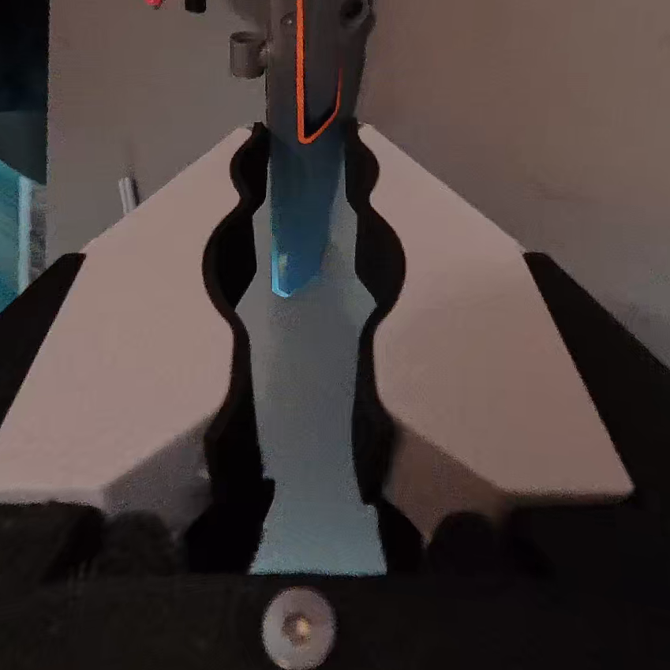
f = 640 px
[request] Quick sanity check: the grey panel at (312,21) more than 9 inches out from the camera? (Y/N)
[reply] N
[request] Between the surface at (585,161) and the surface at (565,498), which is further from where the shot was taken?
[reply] surface at (585,161)
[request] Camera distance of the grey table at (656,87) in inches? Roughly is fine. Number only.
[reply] 4
